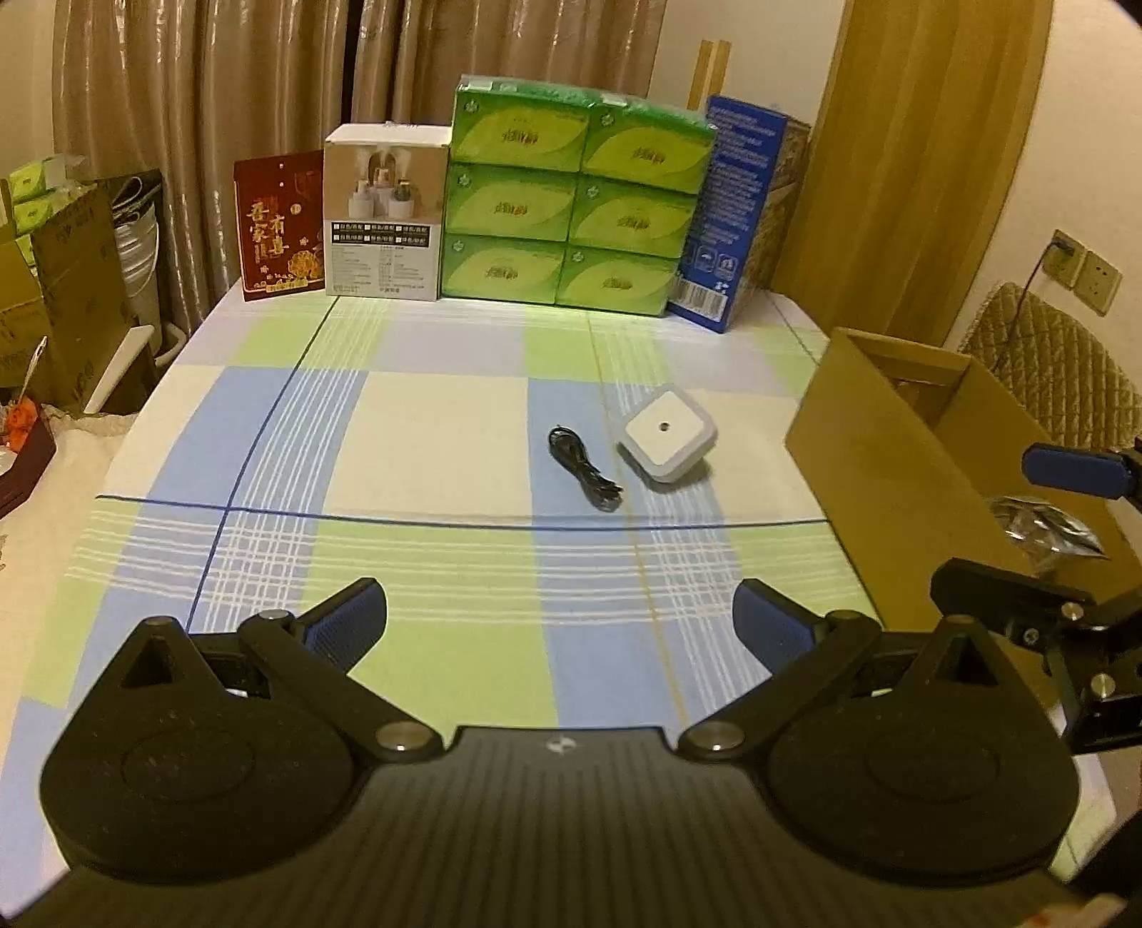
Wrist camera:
Operator: From where this photo was taken, how far away is the cardboard box seen at [747, 198]?
Robot: Depth: 50.9 cm.
Operator: How broad is the white charger block seen at [668, 433]?
Robot: That'd be about 6.4 cm.
